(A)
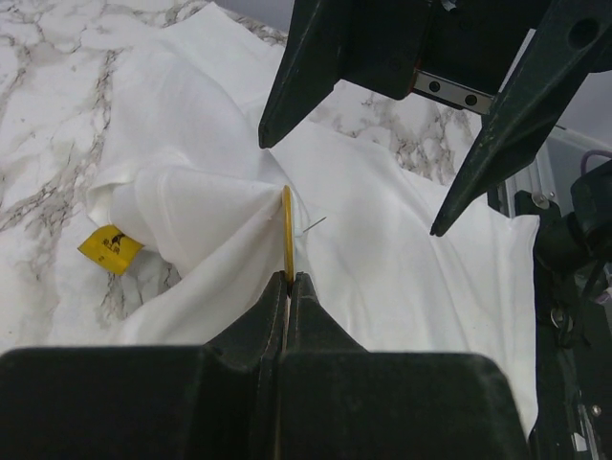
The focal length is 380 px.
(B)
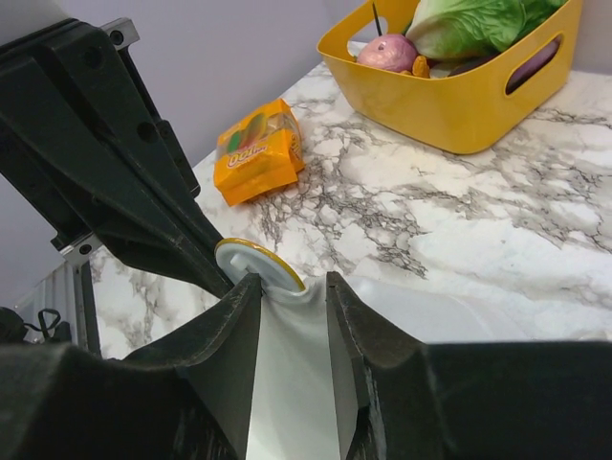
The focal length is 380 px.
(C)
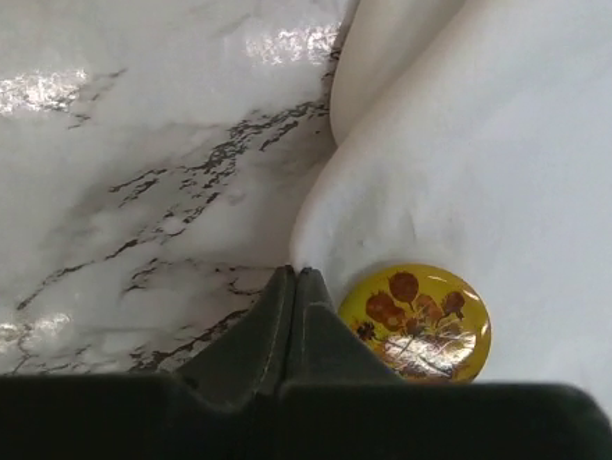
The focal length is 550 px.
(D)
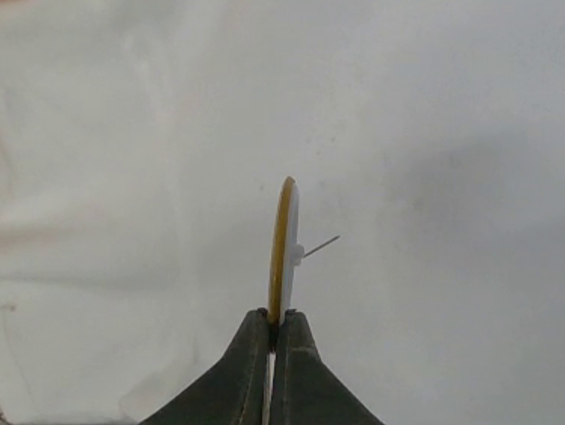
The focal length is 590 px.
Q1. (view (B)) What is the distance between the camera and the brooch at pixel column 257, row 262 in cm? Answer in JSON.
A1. {"answer_cm": 14.8}

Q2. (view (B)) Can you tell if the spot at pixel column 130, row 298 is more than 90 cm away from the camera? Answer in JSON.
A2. {"answer": false}

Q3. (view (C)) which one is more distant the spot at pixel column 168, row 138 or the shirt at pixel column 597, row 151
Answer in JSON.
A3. {"answer": "shirt at pixel column 597, row 151"}

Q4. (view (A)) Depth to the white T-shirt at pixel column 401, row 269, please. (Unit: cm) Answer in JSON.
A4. {"answer_cm": 41.0}

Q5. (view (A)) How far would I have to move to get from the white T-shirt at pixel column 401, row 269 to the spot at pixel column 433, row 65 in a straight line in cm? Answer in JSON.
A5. {"answer_cm": 25.3}

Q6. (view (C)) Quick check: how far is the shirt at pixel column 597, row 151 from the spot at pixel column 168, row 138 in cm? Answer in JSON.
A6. {"answer_cm": 13.8}

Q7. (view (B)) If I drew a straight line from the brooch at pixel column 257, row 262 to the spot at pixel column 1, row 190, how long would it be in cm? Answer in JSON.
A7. {"answer_cm": 73.1}

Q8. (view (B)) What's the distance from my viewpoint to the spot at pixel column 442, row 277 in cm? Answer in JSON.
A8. {"answer_cm": 36.5}

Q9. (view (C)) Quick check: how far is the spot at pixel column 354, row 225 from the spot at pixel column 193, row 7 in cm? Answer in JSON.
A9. {"answer_cm": 7.0}

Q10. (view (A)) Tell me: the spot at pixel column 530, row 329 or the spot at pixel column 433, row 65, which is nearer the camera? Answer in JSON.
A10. {"answer": "spot at pixel column 433, row 65"}

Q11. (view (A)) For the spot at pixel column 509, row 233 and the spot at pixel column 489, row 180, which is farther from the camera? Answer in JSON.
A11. {"answer": "spot at pixel column 509, row 233"}

